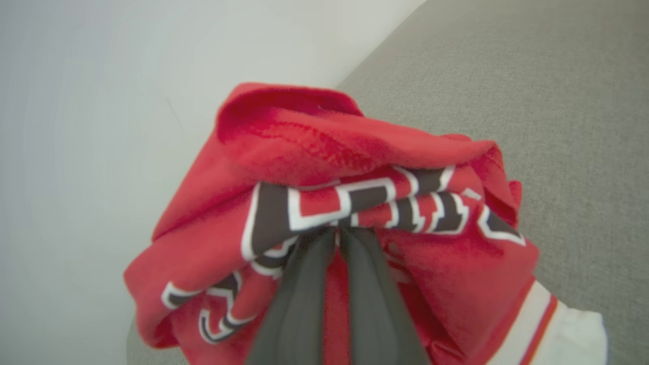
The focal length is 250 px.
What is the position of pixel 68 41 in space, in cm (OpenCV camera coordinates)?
(-26.3, -14.1, 24.0)

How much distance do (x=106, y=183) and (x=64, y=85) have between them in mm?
119

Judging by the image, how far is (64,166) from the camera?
0.892ft

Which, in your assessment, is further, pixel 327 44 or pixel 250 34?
pixel 327 44

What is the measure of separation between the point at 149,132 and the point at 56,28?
135mm

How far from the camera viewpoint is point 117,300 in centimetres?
36.6

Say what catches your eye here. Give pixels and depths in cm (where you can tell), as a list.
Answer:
- jersey [365, 147]
- grey seat [557, 91]
- pale wall [76, 152]: 27.6 cm

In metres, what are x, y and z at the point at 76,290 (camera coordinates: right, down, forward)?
(-0.338, 0.152, 0.321)

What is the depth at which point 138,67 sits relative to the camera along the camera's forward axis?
0.292 metres

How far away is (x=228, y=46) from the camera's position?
35.8 centimetres

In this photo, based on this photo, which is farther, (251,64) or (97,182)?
(251,64)

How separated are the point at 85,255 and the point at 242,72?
0.335m

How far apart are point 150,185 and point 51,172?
104 millimetres

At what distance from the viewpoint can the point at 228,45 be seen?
1.175 ft

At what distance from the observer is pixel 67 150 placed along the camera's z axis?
27.0 centimetres

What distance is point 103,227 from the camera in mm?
322

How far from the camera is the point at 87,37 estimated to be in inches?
9.84

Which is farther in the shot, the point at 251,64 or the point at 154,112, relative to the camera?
the point at 251,64
